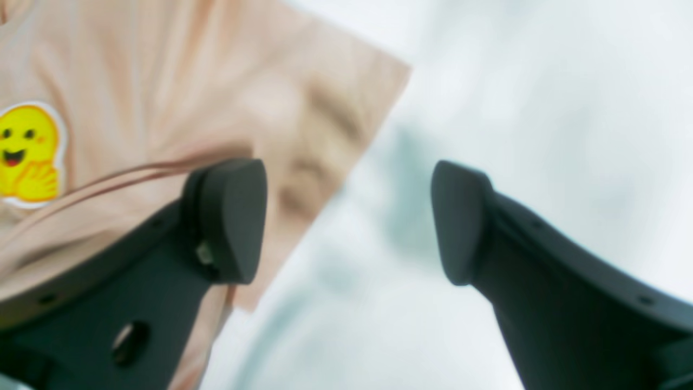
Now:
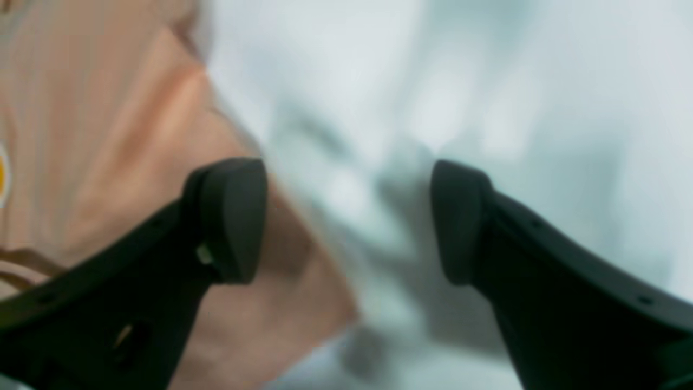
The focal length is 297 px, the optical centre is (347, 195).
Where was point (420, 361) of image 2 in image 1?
[342, 311]
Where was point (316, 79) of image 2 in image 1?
[277, 105]
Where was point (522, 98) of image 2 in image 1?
[418, 130]
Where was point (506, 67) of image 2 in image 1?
[409, 106]
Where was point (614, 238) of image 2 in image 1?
hidden
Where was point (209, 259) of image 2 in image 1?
on the gripper
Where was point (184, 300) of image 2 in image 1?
on the gripper
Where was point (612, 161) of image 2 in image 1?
hidden
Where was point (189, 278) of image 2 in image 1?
on the gripper
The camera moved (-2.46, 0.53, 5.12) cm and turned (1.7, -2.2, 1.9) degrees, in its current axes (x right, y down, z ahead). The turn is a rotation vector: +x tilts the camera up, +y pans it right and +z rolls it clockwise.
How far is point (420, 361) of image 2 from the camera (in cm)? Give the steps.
Same point in image 1: (342, 311)
Lens distortion: small
Corrected for the turn = (342, 311) rotated by (-1.7, 2.2, -1.9) degrees = (357, 321)
Disparity in x = 357 − 420 = -63 px
Pixels from centre = 357 − 347 = 10 px
Depth = (focal length × move right − pixels from centre × move ahead) ÷ disparity = (297 × (-2.46) − 10 × 5.12) ÷ (-63) = (-730.62 − 51.2) ÷ (-63) = -781.82 ÷ (-63) = 12.4 cm
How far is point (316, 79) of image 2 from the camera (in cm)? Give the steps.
Same point in image 1: (277, 105)
Lens distortion: small
Corrected for the turn = (277, 105) rotated by (-1.7, 2.2, -1.9) degrees = (287, 117)
Disparity in y = 117 − 79 = 38 px
Pixels from centre = 117 − 195 = -78 px
Depth = (focal length × move down − pixels from centre × move ahead) ÷ disparity = (297 × 0.53 − (-78) × 5.12) ÷ 38 = (157.41 − (-399.36)) ÷ 38 = 556.77 ÷ 38 = 14.7 cm
